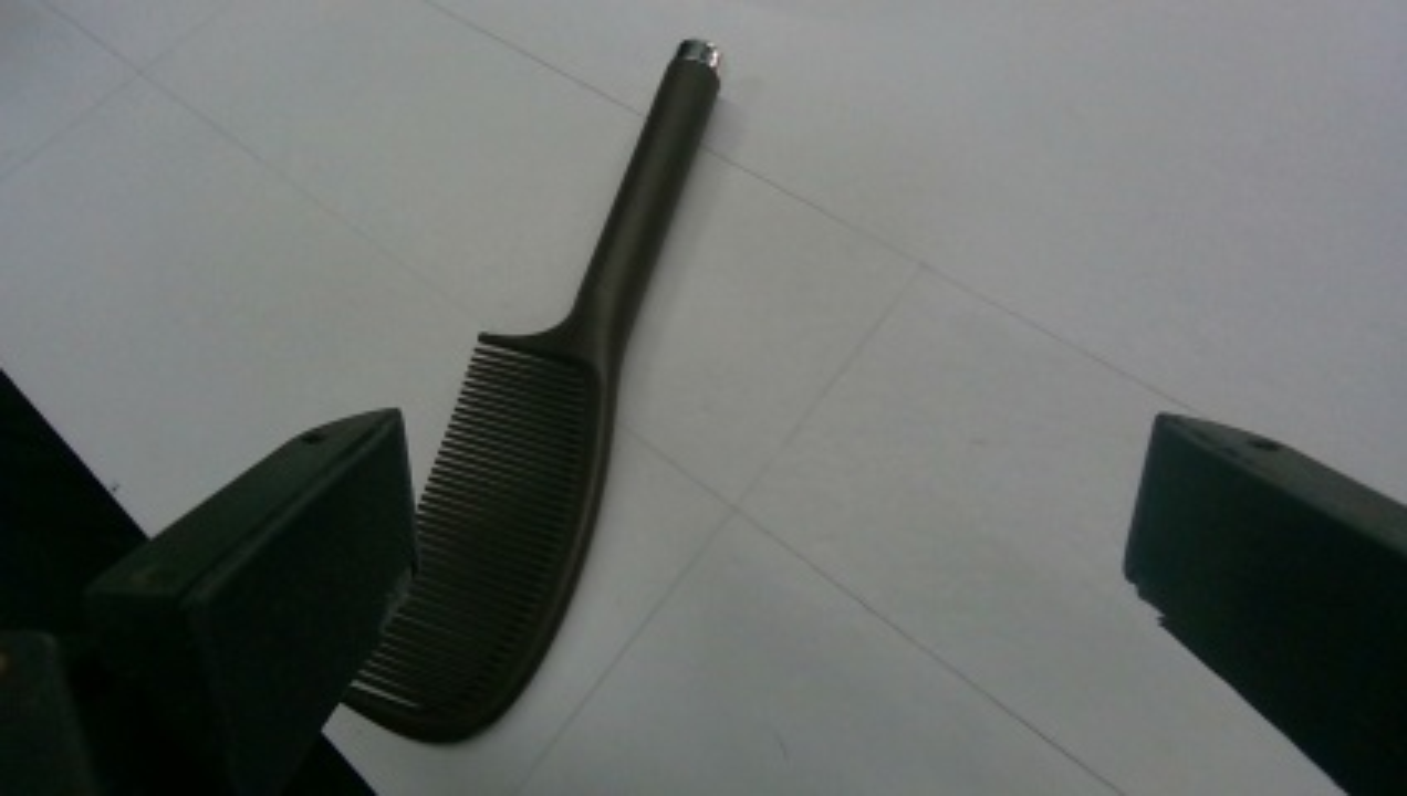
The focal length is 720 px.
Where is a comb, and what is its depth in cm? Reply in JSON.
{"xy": [549, 482], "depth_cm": 19.6}
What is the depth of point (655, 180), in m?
0.219
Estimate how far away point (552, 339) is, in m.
0.210
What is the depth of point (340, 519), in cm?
7.4
